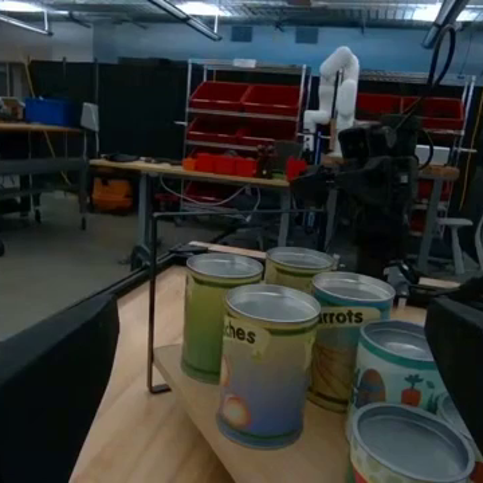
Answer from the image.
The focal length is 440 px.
how much further forward from the jaw tips to the small can at <396, 376> 137 millimeters.
The small can at <396, 376> sits on which side of the fingers, left or right? Right.
Robot, is the round can at <271, 313> under 100 millimeters from your finger tips? (yes/no) No.
up or down in the picture so the gripper points at the small can at <396, 376> Down.
